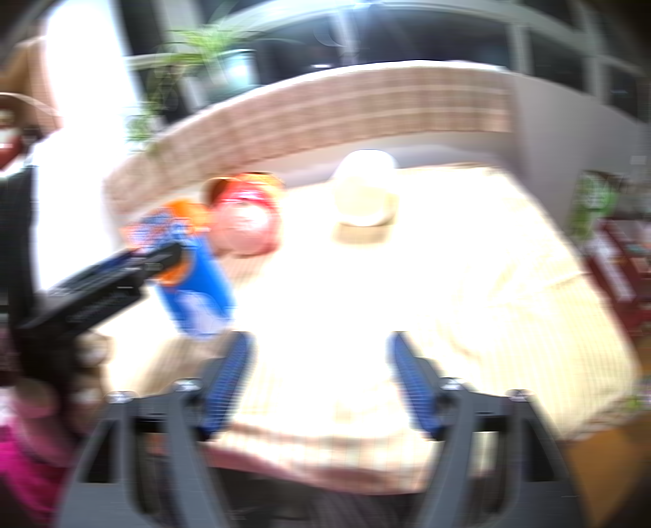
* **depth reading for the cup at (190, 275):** 172 millimeters
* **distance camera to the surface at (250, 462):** 140 millimeters
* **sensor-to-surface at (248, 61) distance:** 392 millimeters
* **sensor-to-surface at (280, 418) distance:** 159 millimeters
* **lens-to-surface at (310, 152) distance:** 402 millimeters
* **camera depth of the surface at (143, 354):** 230 millimeters
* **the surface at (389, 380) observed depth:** 163 millimeters
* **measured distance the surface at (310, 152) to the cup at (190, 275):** 320 millimeters
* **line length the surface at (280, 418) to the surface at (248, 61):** 629 millimeters
